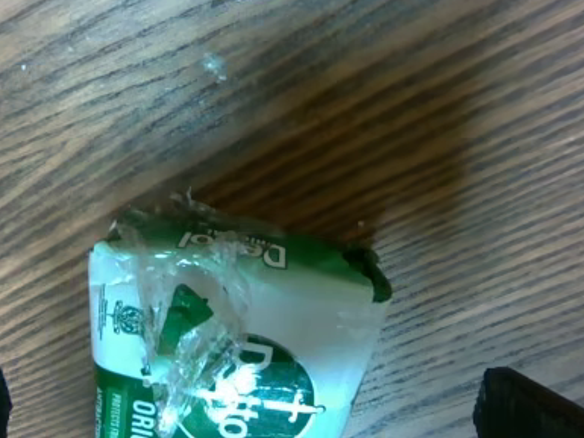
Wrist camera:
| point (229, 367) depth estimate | 9.0 cm |
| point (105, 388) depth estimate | 9.4 cm |
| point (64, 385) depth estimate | 12.5 cm |
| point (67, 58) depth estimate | 9.6 cm |
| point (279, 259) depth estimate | 8.9 cm |
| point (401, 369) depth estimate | 12.4 cm |
